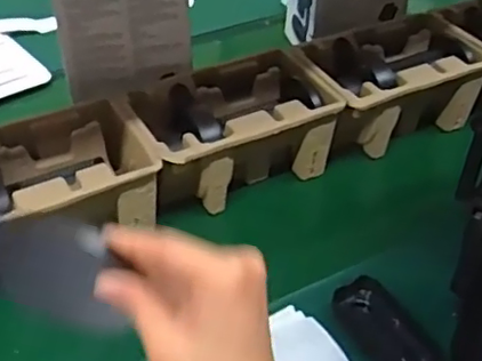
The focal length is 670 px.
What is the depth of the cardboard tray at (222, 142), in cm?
76.5
